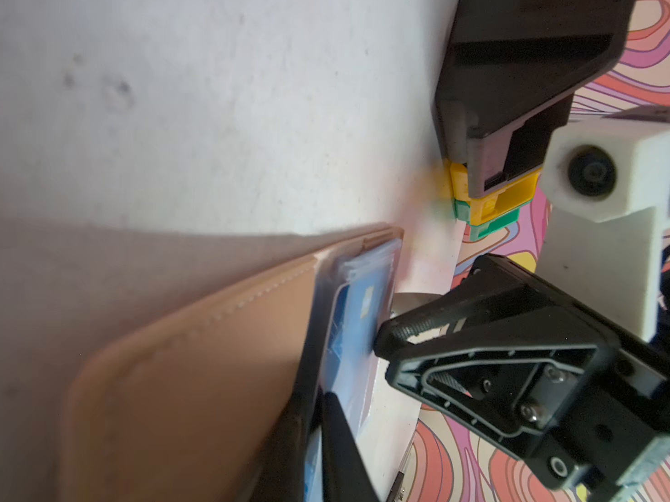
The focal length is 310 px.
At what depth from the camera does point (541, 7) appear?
0.521 ft

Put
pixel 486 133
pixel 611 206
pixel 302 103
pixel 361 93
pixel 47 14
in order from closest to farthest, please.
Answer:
pixel 47 14, pixel 302 103, pixel 361 93, pixel 611 206, pixel 486 133

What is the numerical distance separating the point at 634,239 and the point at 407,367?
0.346ft

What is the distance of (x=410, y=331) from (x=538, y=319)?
56mm

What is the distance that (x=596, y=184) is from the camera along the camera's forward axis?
0.440 feet

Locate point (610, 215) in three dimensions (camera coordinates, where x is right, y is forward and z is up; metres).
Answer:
(0.110, 0.131, 0.014)

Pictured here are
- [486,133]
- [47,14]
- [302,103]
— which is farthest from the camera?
[486,133]

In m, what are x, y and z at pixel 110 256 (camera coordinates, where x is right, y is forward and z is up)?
(-0.030, 0.039, -0.001)

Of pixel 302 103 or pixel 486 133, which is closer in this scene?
pixel 302 103

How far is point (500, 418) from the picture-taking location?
0.157m

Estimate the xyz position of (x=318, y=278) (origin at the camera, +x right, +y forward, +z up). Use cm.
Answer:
(-0.5, 9.0, -0.7)

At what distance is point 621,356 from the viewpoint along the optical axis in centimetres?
14.2

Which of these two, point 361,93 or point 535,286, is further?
point 535,286

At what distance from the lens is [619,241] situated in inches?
5.51

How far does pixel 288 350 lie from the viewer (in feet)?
0.268

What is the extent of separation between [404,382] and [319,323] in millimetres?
73

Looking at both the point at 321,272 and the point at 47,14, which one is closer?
the point at 47,14

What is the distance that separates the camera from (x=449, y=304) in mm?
161

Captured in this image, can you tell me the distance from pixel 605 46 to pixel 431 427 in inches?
31.05

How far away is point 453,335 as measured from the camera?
146 mm

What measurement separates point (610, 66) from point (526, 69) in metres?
0.032

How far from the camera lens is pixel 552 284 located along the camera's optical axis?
17.6 centimetres

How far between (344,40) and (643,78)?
0.808 metres
